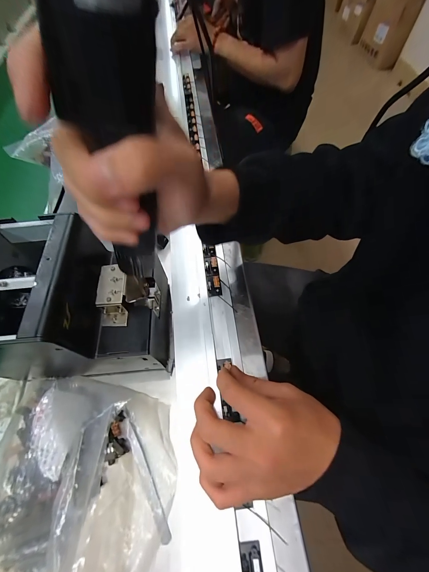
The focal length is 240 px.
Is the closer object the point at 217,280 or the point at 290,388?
the point at 290,388

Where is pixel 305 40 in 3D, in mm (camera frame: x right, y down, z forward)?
(226, -606, 595)

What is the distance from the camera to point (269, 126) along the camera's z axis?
0.83 m

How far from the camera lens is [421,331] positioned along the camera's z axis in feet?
0.86

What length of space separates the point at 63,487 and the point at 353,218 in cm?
36.7

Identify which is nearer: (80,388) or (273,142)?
(80,388)

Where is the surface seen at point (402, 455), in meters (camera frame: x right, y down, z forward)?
(0.164, 0.148, 0.210)

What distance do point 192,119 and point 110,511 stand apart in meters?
0.62

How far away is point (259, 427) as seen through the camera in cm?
19.2

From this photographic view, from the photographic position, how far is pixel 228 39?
25.75 inches

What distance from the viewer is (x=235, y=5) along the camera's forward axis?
2.499ft

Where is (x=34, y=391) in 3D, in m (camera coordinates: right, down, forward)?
(-0.214, 0.125, 0.287)

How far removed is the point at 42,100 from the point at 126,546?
34.0 centimetres

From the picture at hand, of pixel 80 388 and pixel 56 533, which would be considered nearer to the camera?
pixel 56 533

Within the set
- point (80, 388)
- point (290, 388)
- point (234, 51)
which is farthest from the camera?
point (234, 51)

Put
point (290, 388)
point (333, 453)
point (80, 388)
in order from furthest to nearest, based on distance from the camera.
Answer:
point (80, 388)
point (290, 388)
point (333, 453)

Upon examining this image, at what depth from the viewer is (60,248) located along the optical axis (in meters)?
0.21

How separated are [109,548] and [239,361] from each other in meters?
0.21

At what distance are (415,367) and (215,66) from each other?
874mm

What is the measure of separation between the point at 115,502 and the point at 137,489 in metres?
0.02

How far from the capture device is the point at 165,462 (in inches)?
9.84

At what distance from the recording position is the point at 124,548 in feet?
0.72

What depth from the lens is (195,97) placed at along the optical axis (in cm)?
54.5
